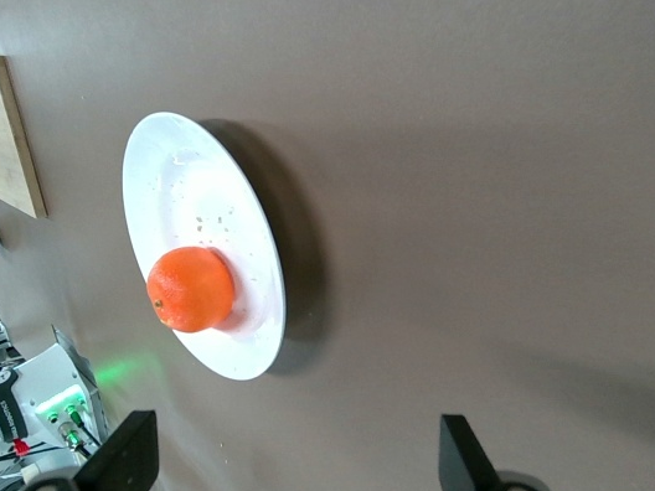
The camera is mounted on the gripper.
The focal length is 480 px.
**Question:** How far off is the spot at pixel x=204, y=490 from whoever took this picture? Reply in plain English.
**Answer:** The distance between the camera and the spot at pixel x=204, y=490 comes out to 62.8 cm.

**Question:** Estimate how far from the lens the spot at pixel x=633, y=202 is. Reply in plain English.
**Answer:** The estimated depth of the spot at pixel x=633, y=202 from the camera is 19.0 cm.

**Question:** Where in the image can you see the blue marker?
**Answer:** The camera can't see the blue marker from here.

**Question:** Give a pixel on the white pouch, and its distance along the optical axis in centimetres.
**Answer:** I don't see the white pouch anywhere in the frame.

